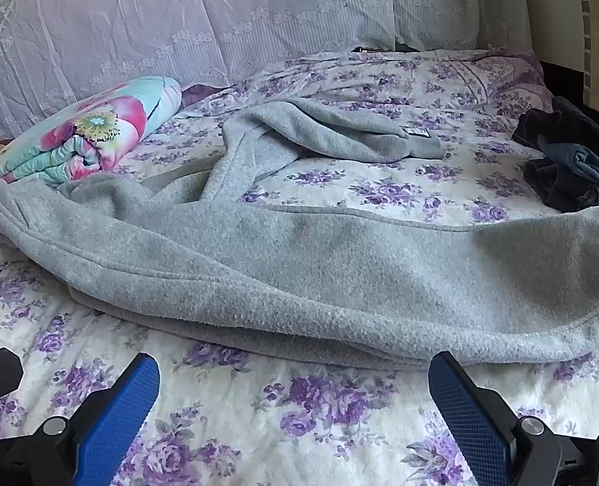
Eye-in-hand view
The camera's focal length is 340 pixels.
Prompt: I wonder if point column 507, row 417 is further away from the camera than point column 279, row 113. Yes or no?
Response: no

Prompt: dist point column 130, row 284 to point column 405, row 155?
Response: 14.6 in

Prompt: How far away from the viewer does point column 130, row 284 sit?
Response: 7.6 in

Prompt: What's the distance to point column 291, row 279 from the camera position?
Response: 9.2 in

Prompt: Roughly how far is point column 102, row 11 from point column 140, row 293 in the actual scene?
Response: 36.1 in

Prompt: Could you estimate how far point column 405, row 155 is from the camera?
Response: 16.8 in

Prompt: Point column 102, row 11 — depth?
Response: 25.0 in

